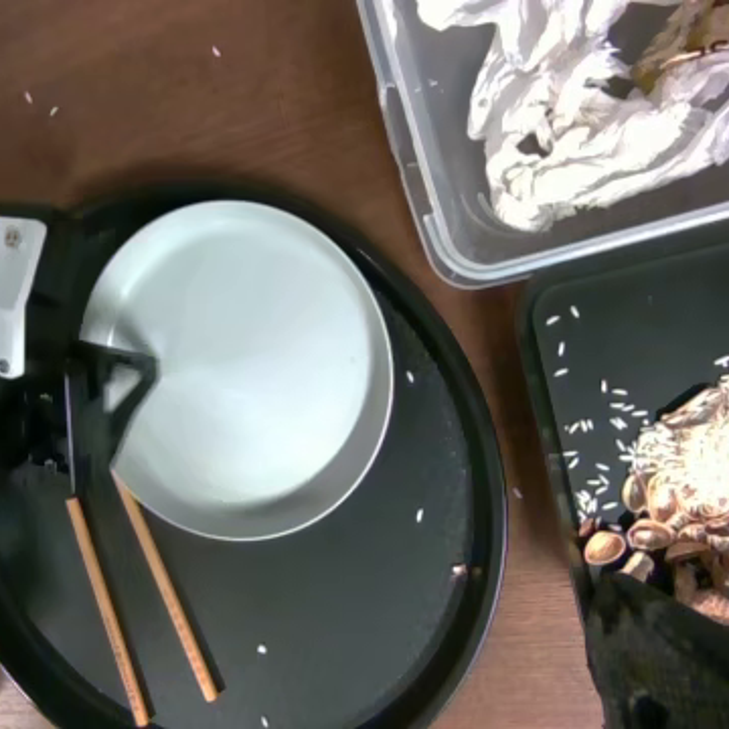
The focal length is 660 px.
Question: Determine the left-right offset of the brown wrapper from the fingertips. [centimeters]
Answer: 17.6 centimetres right

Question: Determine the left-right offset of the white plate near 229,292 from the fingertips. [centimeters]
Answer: 2.6 centimetres left

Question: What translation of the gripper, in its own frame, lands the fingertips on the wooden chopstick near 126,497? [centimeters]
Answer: 9.2 centimetres left, then 17.3 centimetres down, then 26.3 centimetres forward

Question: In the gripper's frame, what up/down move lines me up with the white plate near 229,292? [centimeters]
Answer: 4.8 centimetres down

